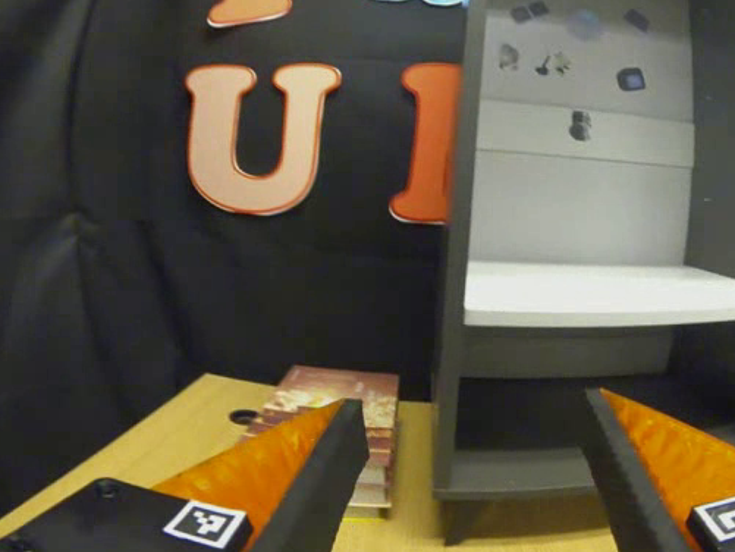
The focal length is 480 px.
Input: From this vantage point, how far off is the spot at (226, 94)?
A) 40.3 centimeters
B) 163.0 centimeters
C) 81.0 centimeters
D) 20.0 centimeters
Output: C
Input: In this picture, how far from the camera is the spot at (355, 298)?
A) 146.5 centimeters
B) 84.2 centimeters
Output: B
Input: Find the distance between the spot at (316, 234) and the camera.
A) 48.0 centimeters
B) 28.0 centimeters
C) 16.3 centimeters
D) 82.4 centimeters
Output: D
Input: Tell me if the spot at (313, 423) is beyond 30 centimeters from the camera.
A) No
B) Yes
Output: A
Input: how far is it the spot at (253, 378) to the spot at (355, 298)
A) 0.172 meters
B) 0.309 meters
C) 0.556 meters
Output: B
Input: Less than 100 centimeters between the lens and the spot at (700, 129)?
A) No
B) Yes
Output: B
